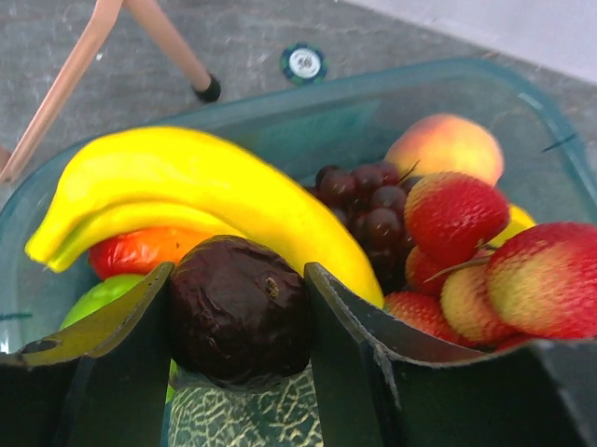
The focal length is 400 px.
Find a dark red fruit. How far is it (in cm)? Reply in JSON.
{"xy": [240, 323], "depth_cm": 10.9}
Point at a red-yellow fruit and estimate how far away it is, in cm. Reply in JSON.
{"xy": [559, 274], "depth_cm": 11.7}
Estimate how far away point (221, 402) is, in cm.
16.8
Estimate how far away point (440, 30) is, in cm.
37.6
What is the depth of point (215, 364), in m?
0.109
